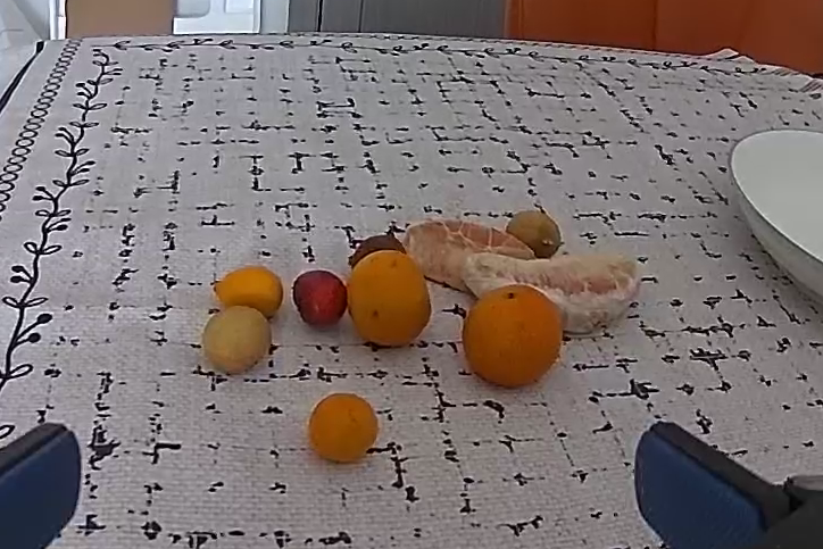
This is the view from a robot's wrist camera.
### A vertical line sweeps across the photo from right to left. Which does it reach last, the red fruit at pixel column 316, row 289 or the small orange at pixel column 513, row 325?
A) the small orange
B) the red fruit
B

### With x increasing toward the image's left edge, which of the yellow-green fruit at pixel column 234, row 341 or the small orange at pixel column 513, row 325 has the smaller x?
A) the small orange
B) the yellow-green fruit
A

